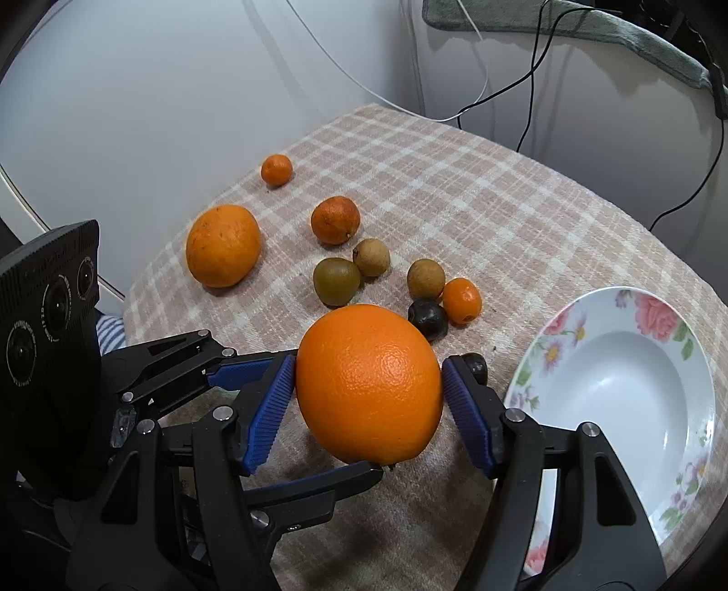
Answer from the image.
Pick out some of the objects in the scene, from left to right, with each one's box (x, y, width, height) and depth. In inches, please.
green round fruit: [313, 257, 48, 50], 7.2 in
black round fruit: [408, 298, 41, 43], 6.2 in
small orange fruit: [442, 278, 40, 46], 6.3 in
black round fruit: [462, 352, 26, 34], 5.4 in

